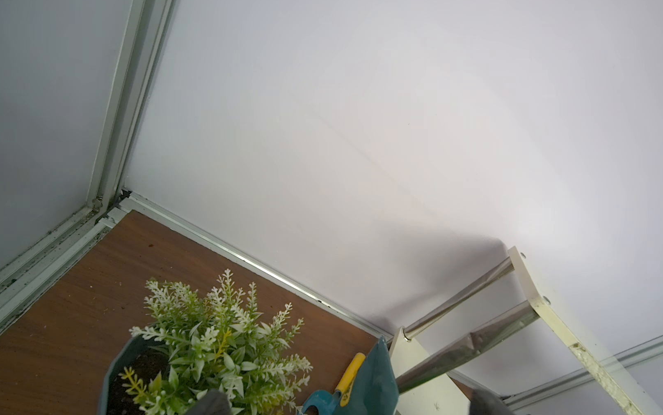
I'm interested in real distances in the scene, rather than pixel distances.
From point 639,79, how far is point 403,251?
0.387 meters

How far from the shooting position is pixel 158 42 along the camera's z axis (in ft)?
1.183

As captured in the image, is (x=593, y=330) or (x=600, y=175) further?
(x=593, y=330)

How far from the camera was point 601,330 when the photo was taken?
1.954ft

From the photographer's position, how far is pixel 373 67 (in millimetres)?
368

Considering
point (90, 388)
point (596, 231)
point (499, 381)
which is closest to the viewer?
point (90, 388)

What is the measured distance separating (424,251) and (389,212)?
0.109 metres

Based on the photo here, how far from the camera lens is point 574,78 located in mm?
355

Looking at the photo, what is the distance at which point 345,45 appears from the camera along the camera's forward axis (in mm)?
359

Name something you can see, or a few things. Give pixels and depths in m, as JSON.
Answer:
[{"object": "blue hand fork", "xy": [321, 402], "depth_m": 0.408}, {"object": "potted plant", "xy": [206, 356], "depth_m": 0.202}]

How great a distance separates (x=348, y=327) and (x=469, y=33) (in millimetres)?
509

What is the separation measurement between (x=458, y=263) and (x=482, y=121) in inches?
10.08

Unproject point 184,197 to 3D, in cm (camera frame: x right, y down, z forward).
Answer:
(-24.9, -1.3, 48.4)

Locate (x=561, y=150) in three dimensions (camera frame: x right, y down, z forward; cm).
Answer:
(34.2, -7.9, 40.1)

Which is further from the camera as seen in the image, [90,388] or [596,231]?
[596,231]

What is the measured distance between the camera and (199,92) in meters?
0.400

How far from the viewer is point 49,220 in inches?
14.65

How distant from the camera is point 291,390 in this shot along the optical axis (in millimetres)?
205
